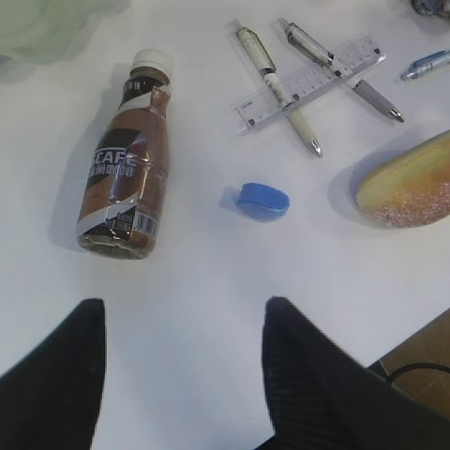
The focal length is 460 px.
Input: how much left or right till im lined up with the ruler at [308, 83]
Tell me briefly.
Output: Something like 0.115 meters to the right.
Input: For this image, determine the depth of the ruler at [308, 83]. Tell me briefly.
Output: Looks like 0.422 meters.
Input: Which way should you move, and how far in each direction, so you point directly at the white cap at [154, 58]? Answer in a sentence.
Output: Slide 0.022 meters to the left and 0.053 meters up.
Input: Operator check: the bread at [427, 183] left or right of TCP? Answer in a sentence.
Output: The answer is right.
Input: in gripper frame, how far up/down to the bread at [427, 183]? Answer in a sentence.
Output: For the arm to point straight at the bread at [427, 183], its up/down shift in the tool frame is 0.038 meters down.
